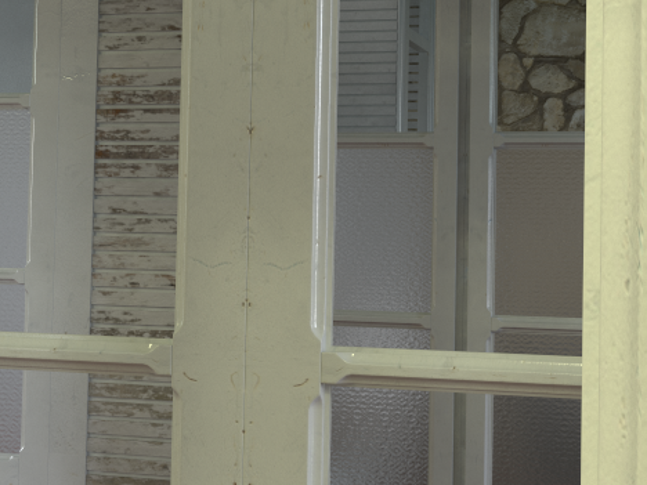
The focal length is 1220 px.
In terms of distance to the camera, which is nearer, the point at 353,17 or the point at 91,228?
the point at 353,17

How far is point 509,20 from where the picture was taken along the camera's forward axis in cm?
273

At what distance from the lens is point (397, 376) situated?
1242mm

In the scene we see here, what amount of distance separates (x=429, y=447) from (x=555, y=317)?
1.36ft

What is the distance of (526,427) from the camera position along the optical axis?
2726 millimetres

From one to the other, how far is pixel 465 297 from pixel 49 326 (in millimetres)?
1040

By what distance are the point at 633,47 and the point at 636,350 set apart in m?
0.09

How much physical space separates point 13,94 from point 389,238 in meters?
1.04

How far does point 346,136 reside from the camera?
2839 millimetres

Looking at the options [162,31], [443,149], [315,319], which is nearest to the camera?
[315,319]

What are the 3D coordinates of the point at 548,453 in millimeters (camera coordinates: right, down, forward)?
(497, 467, 2711)

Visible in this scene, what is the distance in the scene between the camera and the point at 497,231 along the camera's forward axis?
2.74 meters

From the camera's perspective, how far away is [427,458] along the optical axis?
9.17 feet

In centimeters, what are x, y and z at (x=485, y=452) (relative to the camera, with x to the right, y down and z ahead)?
(36, 47, 274)

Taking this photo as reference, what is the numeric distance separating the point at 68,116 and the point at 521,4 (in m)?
1.15

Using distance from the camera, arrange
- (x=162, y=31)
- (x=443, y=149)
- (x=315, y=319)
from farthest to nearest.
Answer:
(x=162, y=31) → (x=443, y=149) → (x=315, y=319)

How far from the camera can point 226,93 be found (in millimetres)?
1297

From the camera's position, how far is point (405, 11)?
2.80 meters

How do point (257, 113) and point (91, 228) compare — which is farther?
point (91, 228)

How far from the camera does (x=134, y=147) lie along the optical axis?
3001mm

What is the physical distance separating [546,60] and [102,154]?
1105 mm

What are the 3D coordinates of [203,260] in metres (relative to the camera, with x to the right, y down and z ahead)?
(-0.13, 0.02, 1.31)

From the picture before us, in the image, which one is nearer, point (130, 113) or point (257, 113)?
point (257, 113)
